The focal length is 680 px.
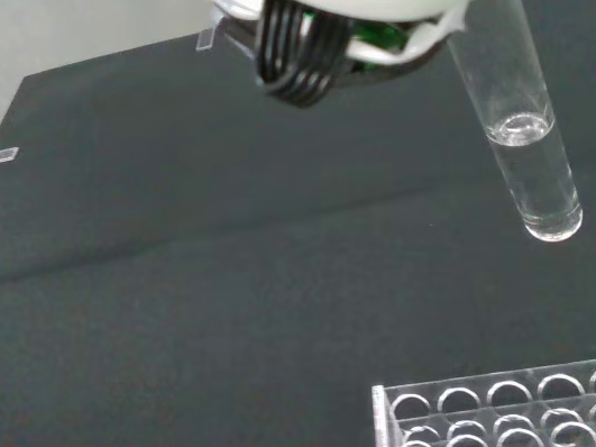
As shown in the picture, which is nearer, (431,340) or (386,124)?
(431,340)

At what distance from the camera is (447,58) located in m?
0.642

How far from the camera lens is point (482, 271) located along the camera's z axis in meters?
0.470

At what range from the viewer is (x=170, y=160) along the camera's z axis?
26.00 inches

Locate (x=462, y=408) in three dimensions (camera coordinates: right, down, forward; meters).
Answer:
(0.098, 0.110, 0.407)

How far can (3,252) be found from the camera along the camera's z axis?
63.7 cm

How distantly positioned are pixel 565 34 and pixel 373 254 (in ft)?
0.952

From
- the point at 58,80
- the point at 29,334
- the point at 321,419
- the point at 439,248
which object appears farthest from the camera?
the point at 58,80

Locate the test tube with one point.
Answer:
(529, 167)

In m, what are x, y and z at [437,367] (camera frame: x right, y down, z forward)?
(0.088, 0.091, 0.431)

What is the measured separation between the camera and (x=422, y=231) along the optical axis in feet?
1.669

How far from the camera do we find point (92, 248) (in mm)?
604

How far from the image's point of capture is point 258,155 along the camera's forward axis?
62.6 cm

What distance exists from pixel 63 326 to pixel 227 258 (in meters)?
0.138

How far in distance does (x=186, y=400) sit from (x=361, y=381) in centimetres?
12.1

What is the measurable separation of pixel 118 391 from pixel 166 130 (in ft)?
0.957

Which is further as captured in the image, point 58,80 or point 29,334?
point 58,80

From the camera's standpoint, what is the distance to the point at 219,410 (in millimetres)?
458
